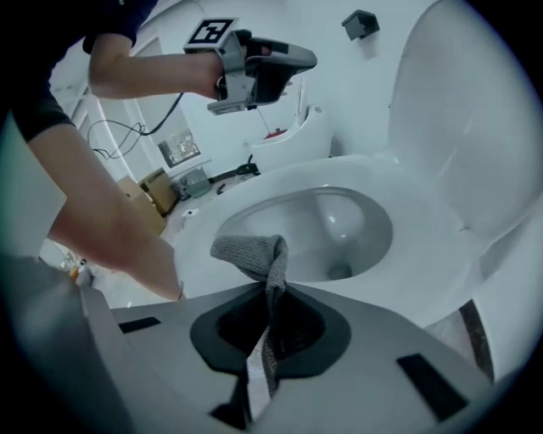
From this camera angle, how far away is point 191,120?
1293mm

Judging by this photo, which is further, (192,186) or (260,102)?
(192,186)

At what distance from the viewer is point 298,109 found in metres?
0.882

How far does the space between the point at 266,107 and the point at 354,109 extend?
3.497 ft

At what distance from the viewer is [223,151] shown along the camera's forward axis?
5.129 feet

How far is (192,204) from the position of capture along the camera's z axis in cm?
142.5

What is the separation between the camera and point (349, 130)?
0.851 metres

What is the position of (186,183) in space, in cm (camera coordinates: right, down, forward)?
(-110.7, -43.6, 140.2)

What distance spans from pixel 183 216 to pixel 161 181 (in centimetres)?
70.7

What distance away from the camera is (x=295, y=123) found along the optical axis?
103.9 centimetres

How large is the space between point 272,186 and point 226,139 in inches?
64.66

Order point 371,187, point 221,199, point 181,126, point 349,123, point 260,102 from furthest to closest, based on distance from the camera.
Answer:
point 181,126 → point 349,123 → point 221,199 → point 371,187 → point 260,102

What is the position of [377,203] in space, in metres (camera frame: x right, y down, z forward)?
(0.190, -0.027, 0.201)

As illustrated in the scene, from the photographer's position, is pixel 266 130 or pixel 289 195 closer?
pixel 289 195

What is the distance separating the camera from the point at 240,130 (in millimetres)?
1428

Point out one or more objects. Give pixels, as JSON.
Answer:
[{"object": "seat", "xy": [415, 254]}, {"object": "grey cloth", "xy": [254, 251]}, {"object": "raised lid", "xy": [474, 110]}, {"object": "bowl", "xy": [330, 224]}]

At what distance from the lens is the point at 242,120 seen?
1366 mm

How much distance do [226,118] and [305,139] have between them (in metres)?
1.195
